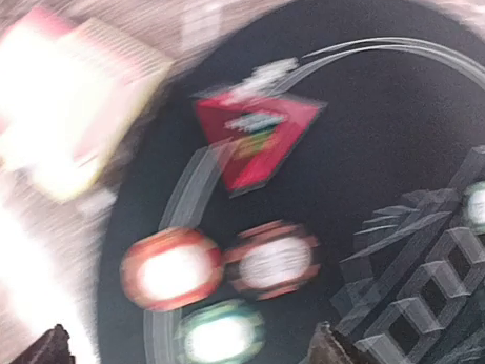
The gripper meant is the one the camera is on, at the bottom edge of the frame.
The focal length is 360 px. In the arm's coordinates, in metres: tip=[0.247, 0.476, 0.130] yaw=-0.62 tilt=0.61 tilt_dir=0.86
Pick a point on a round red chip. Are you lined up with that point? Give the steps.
Round red chip: at (170, 269)
Where the gripper would land, going straight down: (182, 290)
Error right in the image ≈ -0.006 m
Error up in the image ≈ 0.012 m
Image right, in the arm's axes = (cos(yaw), sin(yaw)) = (cos(-0.62), sin(-0.62)) = (0.814, -0.581)
Image up, in the arm's axes = (-sin(yaw), cos(yaw)) = (0.581, 0.814)
Move = error right · image right + error up · image up = -0.006 · (0.814, -0.581) + 0.012 · (0.581, 0.814) = (0.002, 0.013) m
Goal = tip + move = (0.247, 0.476) + (0.002, 0.013) = (0.249, 0.489) m
Distance to move = √(0.002² + 0.013²) = 0.013 m
Lined up (within 0.02 m)? 0.013 < 0.02, so yes
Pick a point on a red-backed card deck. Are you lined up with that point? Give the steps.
Red-backed card deck: at (58, 93)
Where the gripper would land, going straight down: (182, 290)
Error right in the image ≈ -0.070 m
Error up in the image ≈ 0.111 m
Image right, in the arm's axes = (cos(yaw), sin(yaw)) = (cos(-0.62), sin(-0.62)) = (0.814, -0.581)
Image up, in the arm's axes = (-sin(yaw), cos(yaw)) = (0.581, 0.814)
Move = error right · image right + error up · image up = -0.070 · (0.814, -0.581) + 0.111 · (0.581, 0.814) = (0.008, 0.131) m
Goal = tip + move = (0.247, 0.476) + (0.008, 0.131) = (0.255, 0.607) m
Distance to move = √(0.008² + 0.131²) = 0.131 m
Lined up (within 0.02 m)? 0.131 ≥ 0.02, so no
